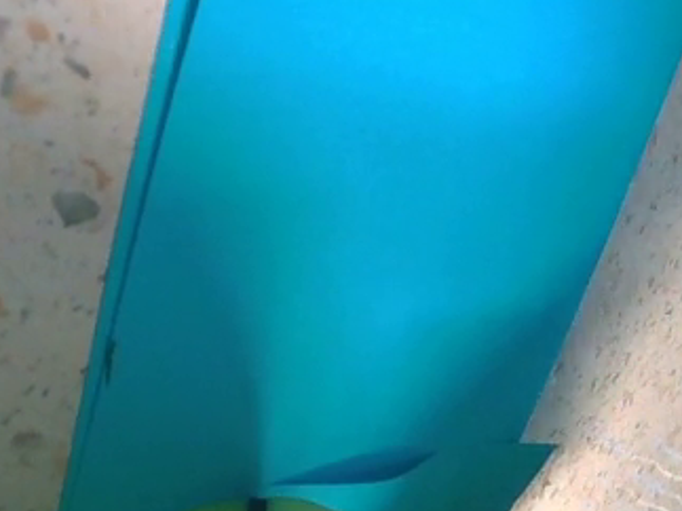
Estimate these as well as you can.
> Looking at this photo, what's the depth of the spot at (x=516, y=70)? Use mm. A rough figure will do. Number only.
102
> Compute the depth of the spot at (x=169, y=290) in camera coordinates. Use mm. A rough figure will do. Number only.
71
> Need depth of the spot at (x=579, y=155) from the camera. Use mm. A rough figure will do. Number only.
126
> Is the spot at (x=205, y=28) more remote from the camera than the spot at (x=370, y=503)? (Y/N)
N
> Calculate the distance from the spot at (x=370, y=503) to the spot at (x=579, y=155). Use mm. A rough figure will do. Number only.
59
> Judging from the image, how far is the spot at (x=554, y=32) from the spot at (x=368, y=214)? Use mm. A rough figure will do. Number only.
37
> How far would I have to move to get from the spot at (x=205, y=28) to the spot at (x=516, y=70) in a straight line? Use mm. A rough figure will do. Number only.
50
> What's the z-distance of the spot at (x=368, y=214) from the camera? Use mm. A rough figure will do. Number only.
89
